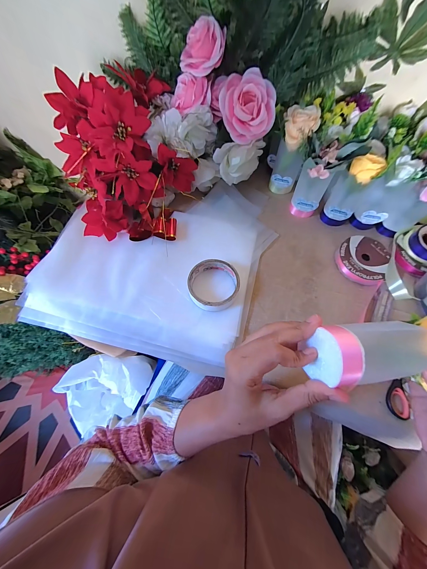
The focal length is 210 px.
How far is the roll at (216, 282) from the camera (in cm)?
36.2
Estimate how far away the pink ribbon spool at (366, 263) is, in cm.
40.0
